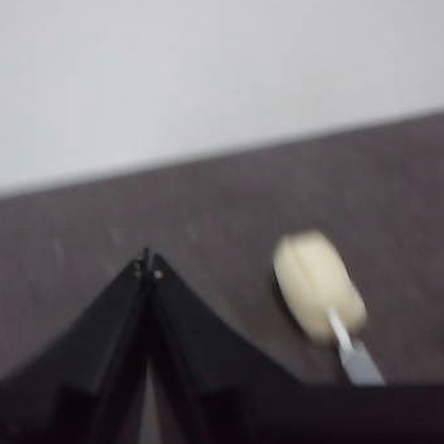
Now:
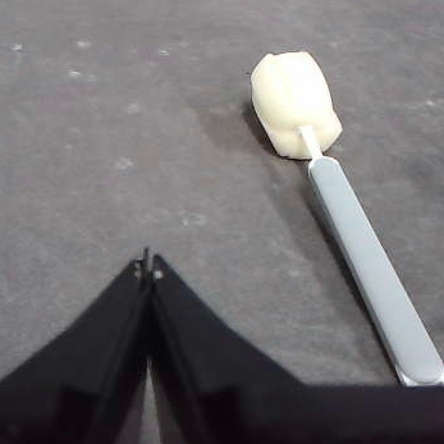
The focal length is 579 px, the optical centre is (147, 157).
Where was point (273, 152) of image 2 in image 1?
[306, 336]
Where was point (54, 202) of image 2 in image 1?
hidden
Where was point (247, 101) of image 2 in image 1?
[275, 280]
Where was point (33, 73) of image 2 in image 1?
[77, 277]
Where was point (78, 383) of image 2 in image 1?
on the gripper
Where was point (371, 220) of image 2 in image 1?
hidden
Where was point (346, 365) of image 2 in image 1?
out of view
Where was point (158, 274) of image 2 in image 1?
on the gripper
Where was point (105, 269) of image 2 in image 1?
out of view
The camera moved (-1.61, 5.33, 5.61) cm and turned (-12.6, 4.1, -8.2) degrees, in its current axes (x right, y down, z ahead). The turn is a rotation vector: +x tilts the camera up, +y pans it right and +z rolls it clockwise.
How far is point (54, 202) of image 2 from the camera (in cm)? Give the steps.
In image 1: hidden, so can't triangulate
Depth by eye ≈ 35.6 cm
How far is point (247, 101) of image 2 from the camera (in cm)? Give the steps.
In image 1: (275, 280)
Lens distortion: small
Corrected for the turn = (275, 280) rotated by (12.6, -4.1, 8.2) degrees = (220, 164)
Disparity in y = 164 − 101 = 63 px
Pixels from centre = 164 − 157 = 7 px
Depth = (focal length × move down − pixels from centre × move ahead) ÷ disparity = (579 × 5.33 − 7 × 5.61) ÷ 63 = (3086.07 − 39.27) ÷ 63 = 3046.8 ÷ 63 = 48.4 cm
